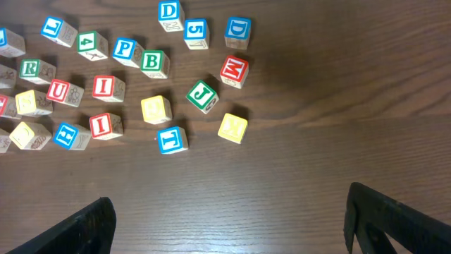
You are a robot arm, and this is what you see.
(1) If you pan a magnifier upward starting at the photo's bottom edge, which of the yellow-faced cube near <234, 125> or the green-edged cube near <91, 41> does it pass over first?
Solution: the yellow-faced cube
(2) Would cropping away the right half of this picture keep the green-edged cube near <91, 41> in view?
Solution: yes
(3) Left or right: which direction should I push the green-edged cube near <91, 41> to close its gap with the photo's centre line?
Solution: right
